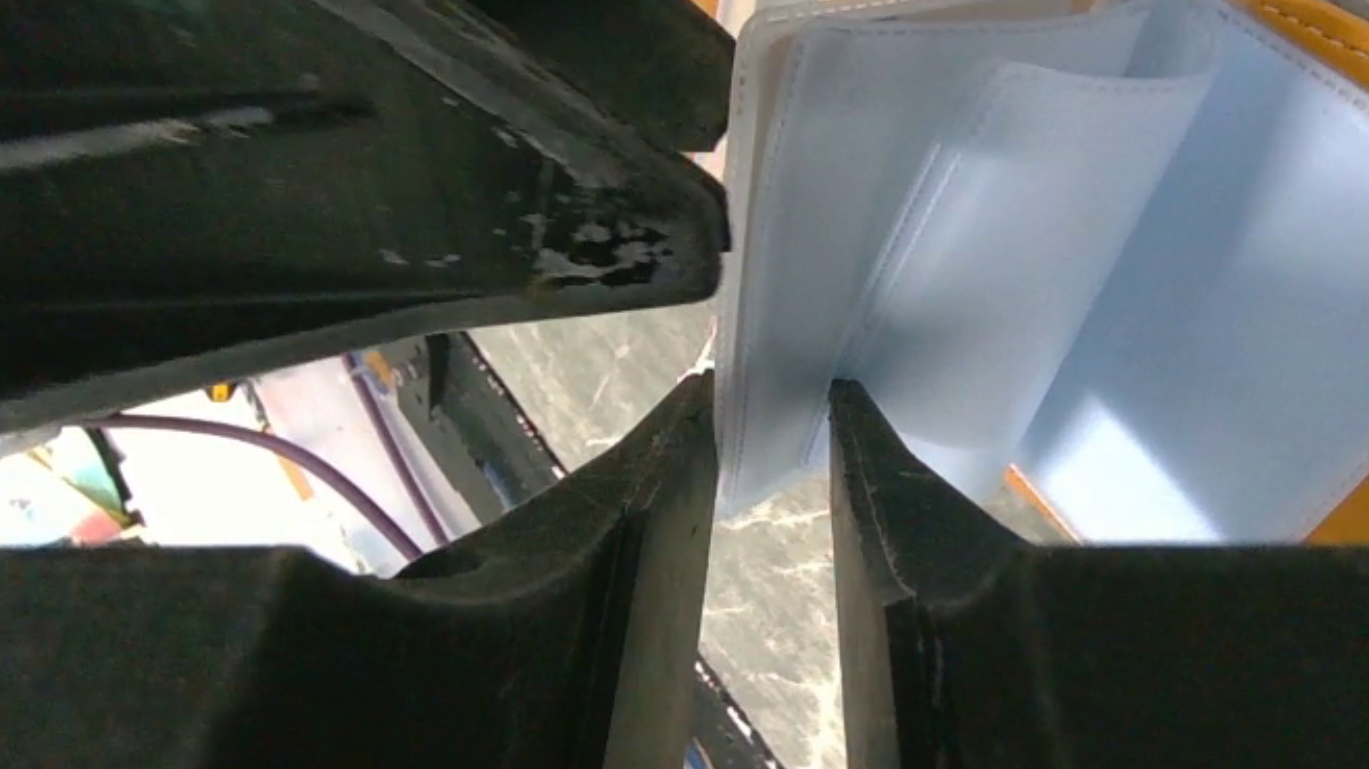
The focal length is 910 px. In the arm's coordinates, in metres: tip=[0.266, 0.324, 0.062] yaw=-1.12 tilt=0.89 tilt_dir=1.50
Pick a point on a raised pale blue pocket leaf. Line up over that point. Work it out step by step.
Raised pale blue pocket leaf: at (803, 265)
Spot straight below the gripper: (935, 311)
Offset right in the picture ~ 0.015 m, after correcting for the viewing angle (in raw pixels, the point is left of the landing spot)
Offset up in the picture ~ 0.031 m
Picture right, in the arm's axes = (cos(yaw), sin(yaw)) = (cos(-1.12), sin(-1.12)) = (0.436, -0.900)
Picture up, in the arm's axes = (-sin(yaw), cos(yaw)) = (0.900, 0.436)
Move = offset right * picture right + offset up * picture up = 0.015 * (0.436, -0.900) + 0.031 * (0.900, 0.436) = (0.034, 0.000) m
New position = tip + move = (0.266, 0.324) + (0.034, 0.000) = (0.300, 0.324) m
Distance to move = sqrt(0.034**2 + 0.000**2) = 0.034 m
Lined up before the move (within 0.02 m)? 0.034 >= 0.02, so no
